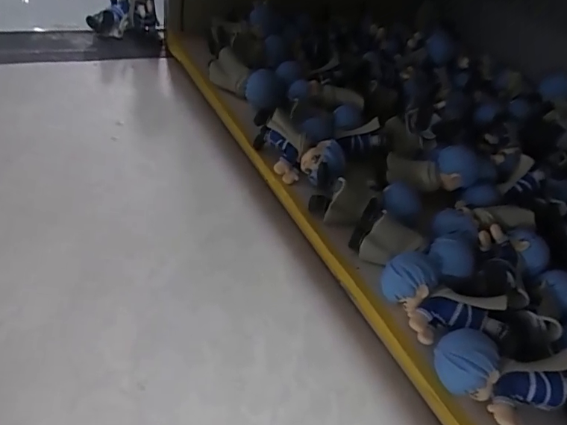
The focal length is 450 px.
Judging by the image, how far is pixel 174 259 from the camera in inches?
9.32

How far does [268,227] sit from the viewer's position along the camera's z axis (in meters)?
0.263

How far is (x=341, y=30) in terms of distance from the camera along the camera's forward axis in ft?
1.412

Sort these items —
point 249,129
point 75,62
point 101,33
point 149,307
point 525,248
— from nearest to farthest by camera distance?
point 149,307
point 525,248
point 249,129
point 75,62
point 101,33

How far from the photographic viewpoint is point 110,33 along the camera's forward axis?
0.408m

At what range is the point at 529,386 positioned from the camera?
0.184 metres

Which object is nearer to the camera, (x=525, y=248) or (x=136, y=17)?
(x=525, y=248)

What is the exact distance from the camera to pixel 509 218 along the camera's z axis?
0.828ft

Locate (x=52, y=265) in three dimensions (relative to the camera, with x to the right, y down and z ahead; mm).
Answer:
(-115, 27, 222)

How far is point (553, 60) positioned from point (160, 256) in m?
0.359

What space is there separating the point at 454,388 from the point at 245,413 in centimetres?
8.7

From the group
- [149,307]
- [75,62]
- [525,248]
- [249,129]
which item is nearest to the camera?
[149,307]

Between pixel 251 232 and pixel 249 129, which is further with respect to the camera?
pixel 249 129

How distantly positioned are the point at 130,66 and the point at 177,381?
0.284 meters

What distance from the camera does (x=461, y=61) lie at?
40.3 centimetres

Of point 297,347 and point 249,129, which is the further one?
point 249,129

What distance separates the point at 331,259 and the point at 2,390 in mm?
161

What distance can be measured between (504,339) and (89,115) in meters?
0.288

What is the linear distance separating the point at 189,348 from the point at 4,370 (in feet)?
0.240

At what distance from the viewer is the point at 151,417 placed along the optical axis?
7.02 inches

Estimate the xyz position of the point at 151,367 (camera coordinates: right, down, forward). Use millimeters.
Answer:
(-57, 67, 192)

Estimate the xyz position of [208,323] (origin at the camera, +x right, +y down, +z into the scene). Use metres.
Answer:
(-0.036, 0.053, 0.212)

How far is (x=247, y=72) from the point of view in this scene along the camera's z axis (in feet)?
1.100
